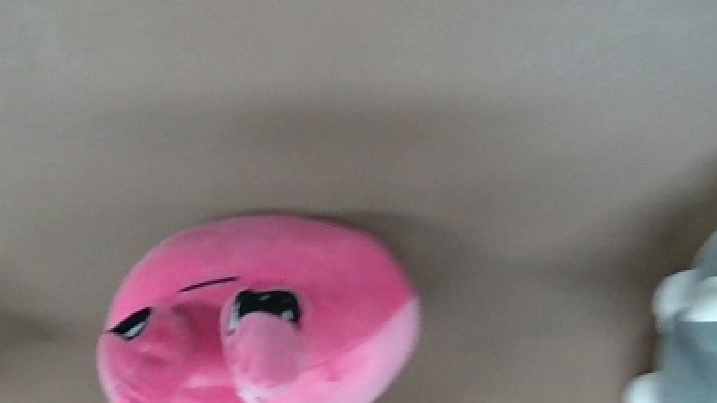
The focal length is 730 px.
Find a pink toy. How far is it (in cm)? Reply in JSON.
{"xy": [258, 330], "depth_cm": 32.5}
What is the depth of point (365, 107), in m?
0.469
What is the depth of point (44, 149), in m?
0.527
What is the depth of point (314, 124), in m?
0.480
